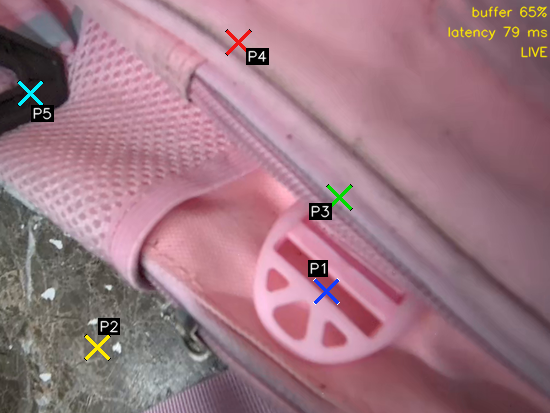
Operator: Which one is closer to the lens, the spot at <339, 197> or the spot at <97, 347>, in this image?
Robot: the spot at <339, 197>
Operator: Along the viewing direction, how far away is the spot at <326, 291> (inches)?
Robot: 3.5 inches
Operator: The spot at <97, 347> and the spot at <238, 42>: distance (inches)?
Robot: 4.9 inches
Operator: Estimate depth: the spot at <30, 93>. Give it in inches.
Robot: 4.0 inches
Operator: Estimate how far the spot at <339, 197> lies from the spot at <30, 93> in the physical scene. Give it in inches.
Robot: 3.7 inches
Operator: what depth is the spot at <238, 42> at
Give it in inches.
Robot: 3.5 inches
